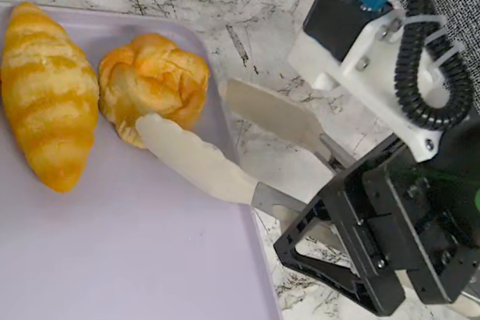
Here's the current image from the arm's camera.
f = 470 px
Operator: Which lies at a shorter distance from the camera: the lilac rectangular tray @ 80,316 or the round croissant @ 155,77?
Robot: the lilac rectangular tray
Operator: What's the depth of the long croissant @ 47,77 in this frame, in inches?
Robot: 12.2 in
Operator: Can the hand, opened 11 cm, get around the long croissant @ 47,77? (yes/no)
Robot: yes
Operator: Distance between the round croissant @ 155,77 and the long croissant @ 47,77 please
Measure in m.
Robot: 0.080 m
